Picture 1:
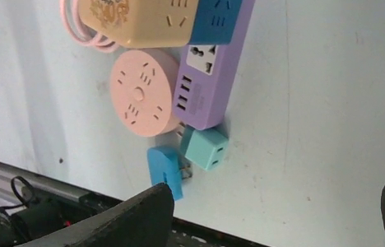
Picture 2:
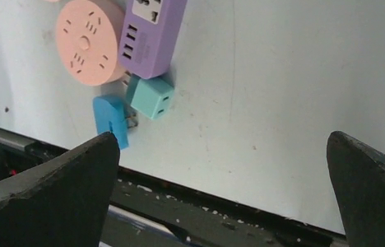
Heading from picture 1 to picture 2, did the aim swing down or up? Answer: Down.
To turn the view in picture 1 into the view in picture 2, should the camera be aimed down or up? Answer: Down.
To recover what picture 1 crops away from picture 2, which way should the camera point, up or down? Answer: Down.
